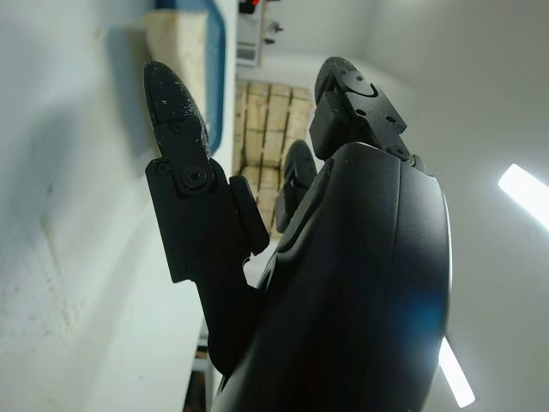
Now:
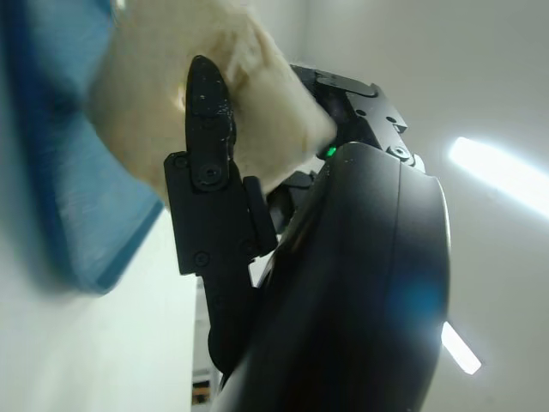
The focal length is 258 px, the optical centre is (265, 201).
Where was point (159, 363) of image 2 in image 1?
[185, 287]
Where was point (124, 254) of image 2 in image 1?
hidden
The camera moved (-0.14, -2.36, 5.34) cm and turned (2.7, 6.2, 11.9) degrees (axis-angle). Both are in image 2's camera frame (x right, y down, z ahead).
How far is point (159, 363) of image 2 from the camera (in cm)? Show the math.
Same point in image 1: (185, 287)
Lens distortion: small
Without the rotation = (185, 287) rotated by (-2.7, -6.2, -11.9) degrees = (174, 323)
Shift in y = 323 - 363 = -40 px
Pixels from centre = 323 - 201 = 122 px
Depth = (focal length * move down - pixels from centre * move ahead) / shift = (258 * (-2.36) - 122 * 5.34) / (-40) = (-608.88 - 651.48) / (-40) = -1260.36 / (-40) = 31.5 cm
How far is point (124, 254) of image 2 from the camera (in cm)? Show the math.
Same point in image 1: hidden, so can't triangulate
Estimated depth ≈ 20.7 cm
